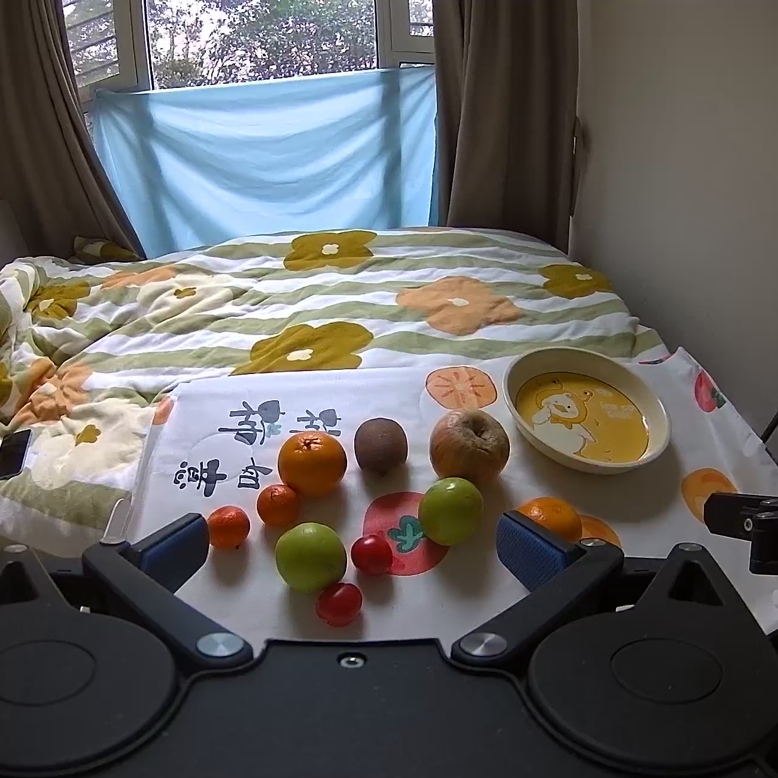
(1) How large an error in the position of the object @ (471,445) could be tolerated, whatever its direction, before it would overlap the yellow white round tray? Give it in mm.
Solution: 37 mm
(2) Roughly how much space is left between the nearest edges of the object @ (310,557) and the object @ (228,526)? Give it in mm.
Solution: 46 mm
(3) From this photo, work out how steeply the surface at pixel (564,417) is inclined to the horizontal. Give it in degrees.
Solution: 1 deg
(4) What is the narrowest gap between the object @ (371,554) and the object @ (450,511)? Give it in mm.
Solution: 31 mm
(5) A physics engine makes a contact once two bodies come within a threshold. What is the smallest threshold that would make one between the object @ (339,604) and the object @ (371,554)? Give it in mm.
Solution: 18 mm
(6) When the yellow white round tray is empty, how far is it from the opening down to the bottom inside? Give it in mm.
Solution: 29 mm
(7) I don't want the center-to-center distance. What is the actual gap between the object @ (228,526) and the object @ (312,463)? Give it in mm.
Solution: 44 mm
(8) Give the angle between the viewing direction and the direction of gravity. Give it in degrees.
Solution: 51 deg
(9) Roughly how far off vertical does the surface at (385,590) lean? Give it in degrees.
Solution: 90 deg
